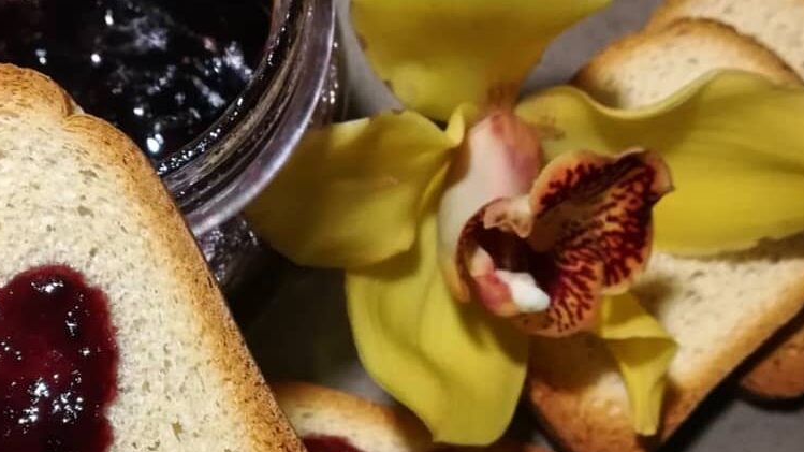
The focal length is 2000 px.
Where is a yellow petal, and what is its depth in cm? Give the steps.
Position in the image: (437, 346)
Edges: (371, 266), (503, 428)
Size in the image = √((503 - 371)² + (428 - 266)²) = 209 px
Real size ≈ 4.2 cm
Distance = focal length × real size / size in the image = 2000 × 4.2 / 209 = 40.2 cm
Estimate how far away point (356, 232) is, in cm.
39.1
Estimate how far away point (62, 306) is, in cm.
33.3
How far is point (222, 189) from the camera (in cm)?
36.8
